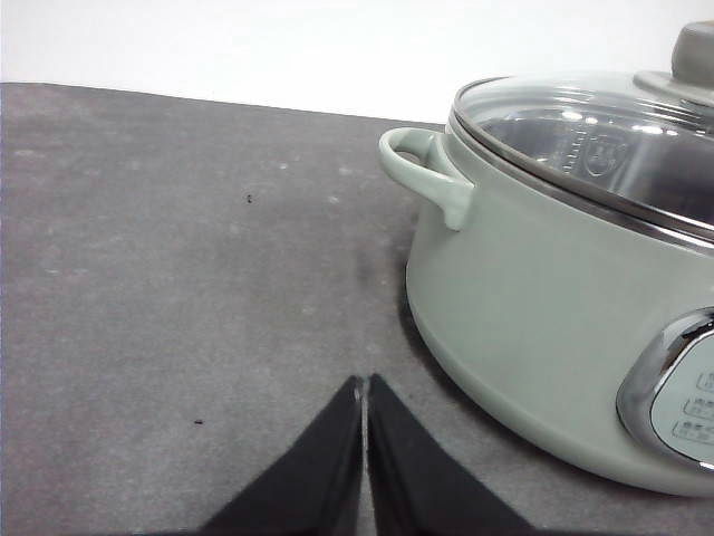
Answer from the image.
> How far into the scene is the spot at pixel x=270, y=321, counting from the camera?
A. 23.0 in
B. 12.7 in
B
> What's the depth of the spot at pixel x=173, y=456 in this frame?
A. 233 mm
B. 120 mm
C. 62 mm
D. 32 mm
A
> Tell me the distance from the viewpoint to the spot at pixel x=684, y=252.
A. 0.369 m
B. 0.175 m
B
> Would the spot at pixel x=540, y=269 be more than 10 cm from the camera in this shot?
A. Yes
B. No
A
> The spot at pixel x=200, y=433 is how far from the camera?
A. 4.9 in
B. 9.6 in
B
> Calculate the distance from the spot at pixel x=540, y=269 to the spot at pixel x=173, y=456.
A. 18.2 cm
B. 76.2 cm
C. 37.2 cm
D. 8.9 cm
A
